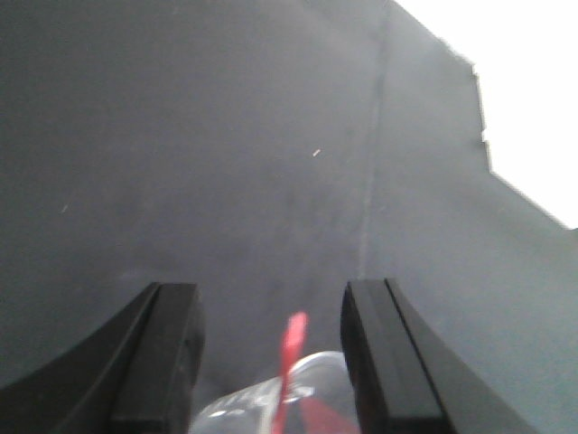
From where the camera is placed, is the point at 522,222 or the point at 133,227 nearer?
the point at 133,227

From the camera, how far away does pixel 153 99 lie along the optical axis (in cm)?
26.0

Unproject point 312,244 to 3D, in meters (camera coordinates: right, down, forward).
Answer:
(0.021, 0.030, 0.276)

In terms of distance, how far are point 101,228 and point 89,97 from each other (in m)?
0.08

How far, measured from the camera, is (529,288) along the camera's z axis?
392 millimetres

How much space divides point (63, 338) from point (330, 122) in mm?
245

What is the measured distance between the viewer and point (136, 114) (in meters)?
0.25

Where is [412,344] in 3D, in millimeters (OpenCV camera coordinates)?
(27, 30, 91)

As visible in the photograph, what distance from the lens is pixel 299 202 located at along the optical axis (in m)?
0.29

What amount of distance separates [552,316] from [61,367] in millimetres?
422

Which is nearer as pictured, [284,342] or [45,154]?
[45,154]

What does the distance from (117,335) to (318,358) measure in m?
0.17

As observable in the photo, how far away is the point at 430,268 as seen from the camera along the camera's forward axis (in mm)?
330

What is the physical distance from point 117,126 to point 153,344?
0.17 meters

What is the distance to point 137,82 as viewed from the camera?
0.26m

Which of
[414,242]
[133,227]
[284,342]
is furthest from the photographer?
[414,242]

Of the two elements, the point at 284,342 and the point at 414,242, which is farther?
the point at 414,242

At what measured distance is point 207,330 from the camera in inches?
8.19

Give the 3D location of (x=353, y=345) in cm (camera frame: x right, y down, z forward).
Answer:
(1.7, 3.4, 10.2)

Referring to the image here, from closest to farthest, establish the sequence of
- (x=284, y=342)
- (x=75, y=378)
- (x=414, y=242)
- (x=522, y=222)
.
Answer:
(x=75, y=378)
(x=284, y=342)
(x=414, y=242)
(x=522, y=222)

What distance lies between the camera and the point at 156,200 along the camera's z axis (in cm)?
22.9

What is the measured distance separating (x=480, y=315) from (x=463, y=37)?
408 millimetres

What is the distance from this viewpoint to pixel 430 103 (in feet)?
1.53
